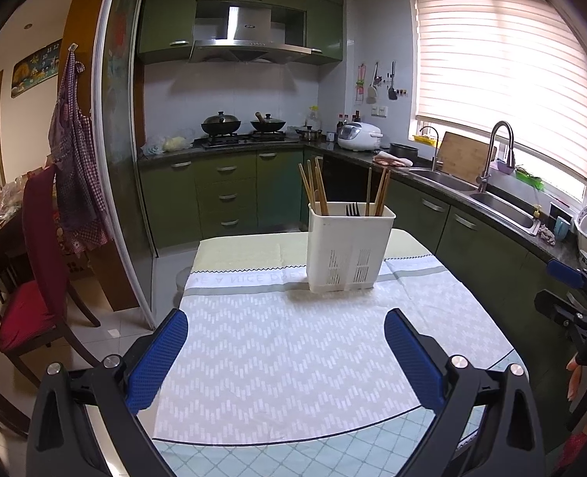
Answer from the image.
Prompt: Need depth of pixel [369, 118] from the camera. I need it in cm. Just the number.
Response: 180.4

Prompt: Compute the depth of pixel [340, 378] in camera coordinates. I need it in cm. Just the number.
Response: 28.1

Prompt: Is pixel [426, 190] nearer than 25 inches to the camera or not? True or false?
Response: false

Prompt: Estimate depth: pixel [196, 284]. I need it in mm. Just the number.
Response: 438

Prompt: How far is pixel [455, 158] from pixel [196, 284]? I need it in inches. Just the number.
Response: 60.6

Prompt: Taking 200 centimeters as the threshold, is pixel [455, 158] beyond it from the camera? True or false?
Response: false

